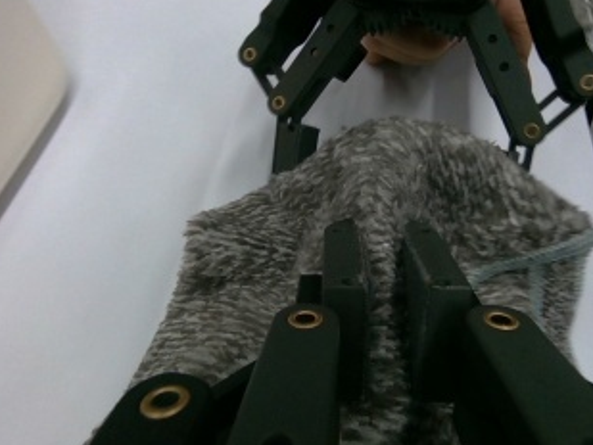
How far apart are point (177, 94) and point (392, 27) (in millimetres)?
126

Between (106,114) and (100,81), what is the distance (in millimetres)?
25

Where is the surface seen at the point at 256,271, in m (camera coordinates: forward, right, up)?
(0.122, -0.011, -0.014)

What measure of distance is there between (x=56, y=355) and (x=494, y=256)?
0.532 feet

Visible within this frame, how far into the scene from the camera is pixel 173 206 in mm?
196

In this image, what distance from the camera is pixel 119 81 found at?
0.238 metres

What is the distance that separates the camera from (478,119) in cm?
20.7

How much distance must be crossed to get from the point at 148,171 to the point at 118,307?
0.067 metres

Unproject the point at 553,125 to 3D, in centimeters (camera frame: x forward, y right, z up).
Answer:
(13.8, 9.1, 3.4)

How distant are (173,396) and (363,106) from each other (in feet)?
0.610

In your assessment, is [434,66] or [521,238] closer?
[521,238]

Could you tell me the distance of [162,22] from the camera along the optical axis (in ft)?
0.857

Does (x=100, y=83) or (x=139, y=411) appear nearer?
(x=139, y=411)

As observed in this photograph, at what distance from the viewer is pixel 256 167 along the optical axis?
203 mm

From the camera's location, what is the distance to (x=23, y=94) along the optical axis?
0.201m

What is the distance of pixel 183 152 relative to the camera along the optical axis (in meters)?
0.211

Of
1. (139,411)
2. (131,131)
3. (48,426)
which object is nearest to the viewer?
(139,411)

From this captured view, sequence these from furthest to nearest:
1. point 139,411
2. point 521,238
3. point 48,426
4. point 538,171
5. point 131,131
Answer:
point 131,131 > point 538,171 > point 48,426 > point 521,238 > point 139,411

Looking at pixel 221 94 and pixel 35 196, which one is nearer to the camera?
pixel 35 196

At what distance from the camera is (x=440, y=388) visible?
77mm

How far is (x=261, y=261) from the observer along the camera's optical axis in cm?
12.3

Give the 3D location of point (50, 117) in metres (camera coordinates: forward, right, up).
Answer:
(0.227, -0.125, 0.054)

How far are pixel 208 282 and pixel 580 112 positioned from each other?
0.680 feet
